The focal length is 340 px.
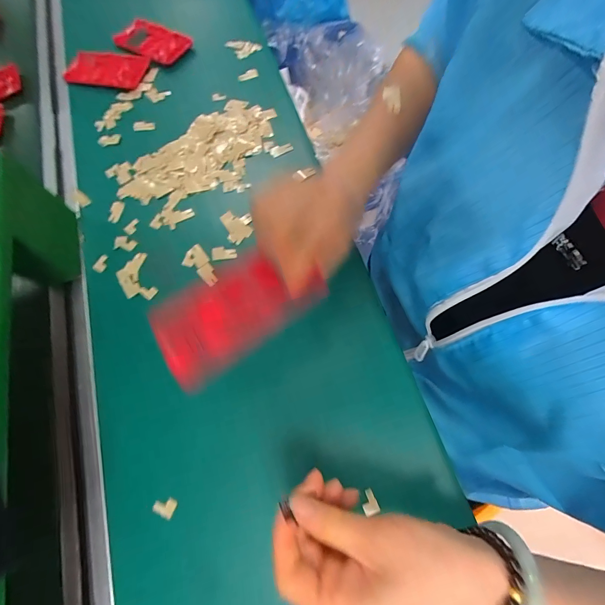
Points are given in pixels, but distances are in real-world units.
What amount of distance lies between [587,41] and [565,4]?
0.122 feet

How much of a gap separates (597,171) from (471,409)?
0.189 meters

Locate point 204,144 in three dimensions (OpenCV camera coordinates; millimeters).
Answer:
(-126, -204, 434)

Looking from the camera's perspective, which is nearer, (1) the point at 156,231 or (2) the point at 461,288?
(2) the point at 461,288

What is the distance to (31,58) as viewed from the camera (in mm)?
626

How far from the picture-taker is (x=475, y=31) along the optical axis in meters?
0.209

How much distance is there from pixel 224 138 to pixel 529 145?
14.21 inches

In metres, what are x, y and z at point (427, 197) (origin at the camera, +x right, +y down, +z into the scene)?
(0.095, -0.080, 0.256)

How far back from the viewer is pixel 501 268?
7.60 inches

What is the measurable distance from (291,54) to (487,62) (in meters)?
0.677

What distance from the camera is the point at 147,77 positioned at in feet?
1.607

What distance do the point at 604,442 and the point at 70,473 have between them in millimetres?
425

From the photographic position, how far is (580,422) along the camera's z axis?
0.183 meters

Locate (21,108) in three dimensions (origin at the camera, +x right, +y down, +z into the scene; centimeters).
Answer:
(-42.0, -29.0, 50.2)

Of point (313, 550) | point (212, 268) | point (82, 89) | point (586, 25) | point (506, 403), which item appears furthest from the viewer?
point (82, 89)

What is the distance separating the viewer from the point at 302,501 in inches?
8.06

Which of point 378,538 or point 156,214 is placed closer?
point 378,538

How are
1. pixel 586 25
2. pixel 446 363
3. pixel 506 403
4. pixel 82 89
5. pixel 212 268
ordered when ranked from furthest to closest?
1. pixel 82 89
2. pixel 212 268
3. pixel 446 363
4. pixel 506 403
5. pixel 586 25

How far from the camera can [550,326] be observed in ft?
0.599

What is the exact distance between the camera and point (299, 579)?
18.0 cm

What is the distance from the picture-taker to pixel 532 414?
8.27 inches

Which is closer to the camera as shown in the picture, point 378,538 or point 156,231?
point 378,538

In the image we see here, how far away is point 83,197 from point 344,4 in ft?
2.611
